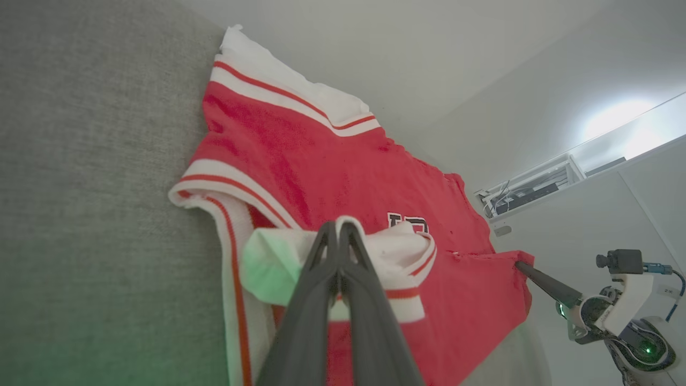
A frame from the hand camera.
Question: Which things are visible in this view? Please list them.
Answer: The view contains a red and white garment, a grey surface, a dark gripper in the foreground, a second robotic arm, and a bright light.

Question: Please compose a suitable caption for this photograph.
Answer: Two robotic grippers handle a red garment with white striped trim on a grey surface.

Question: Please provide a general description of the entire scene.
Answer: A red garment with white and red striped trim lies on a grey surface, partly folded over on itself. The dark gripper of the camera-bearing arm reaches towards it from the bottom of the view, while a second robotic arm on the right holds another part of the fabric. The background is pale, with a bright light at the upper right.

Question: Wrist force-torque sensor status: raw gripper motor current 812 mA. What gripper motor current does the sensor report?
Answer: The reported current is 812 mA.

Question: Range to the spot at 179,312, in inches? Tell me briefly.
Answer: About 4.0 inches.

